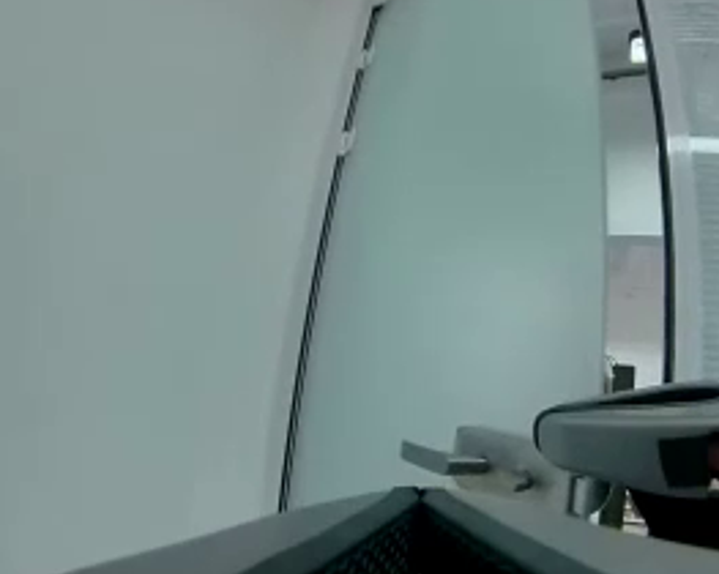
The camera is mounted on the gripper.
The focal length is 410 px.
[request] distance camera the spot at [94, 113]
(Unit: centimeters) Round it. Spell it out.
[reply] Seventy-five centimetres
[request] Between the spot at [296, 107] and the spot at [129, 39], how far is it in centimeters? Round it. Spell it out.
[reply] Fifty-five centimetres
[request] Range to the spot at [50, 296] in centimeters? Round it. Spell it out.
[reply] Seventy-one centimetres
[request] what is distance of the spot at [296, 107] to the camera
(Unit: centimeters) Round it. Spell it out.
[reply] One hundred twenty-four centimetres
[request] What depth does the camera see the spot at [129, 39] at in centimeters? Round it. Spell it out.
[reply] Eighty centimetres
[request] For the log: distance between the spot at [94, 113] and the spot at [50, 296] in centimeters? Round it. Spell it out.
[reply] Thirty-seven centimetres
